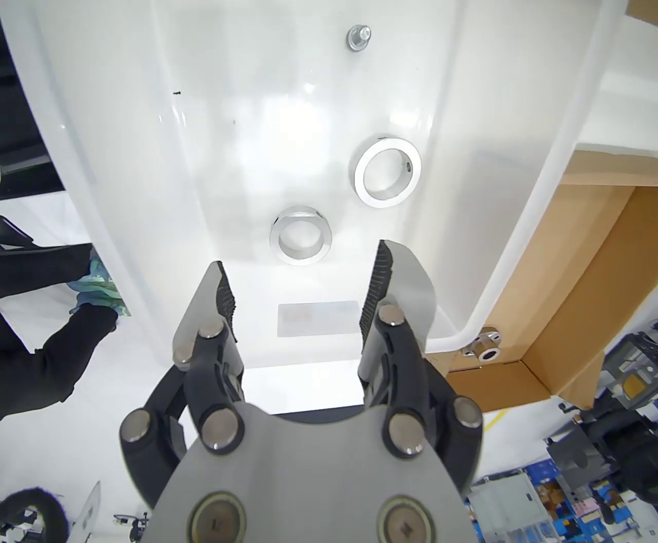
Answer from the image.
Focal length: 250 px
Prompt: Is the glossy white tray at (205,128) farther from the camera than the spot at pixel (491,186)? Reply YES or NO.
Response: YES

Prompt: Depth estimate for the spot at pixel (65,98), please. Use cm. Roughly is fine. Number only.
Response: 8

Prompt: Tell me the distance from the viewpoint to the spot at pixel (536,287). Use cm. Roughly is fine. Number only.
Response: 28

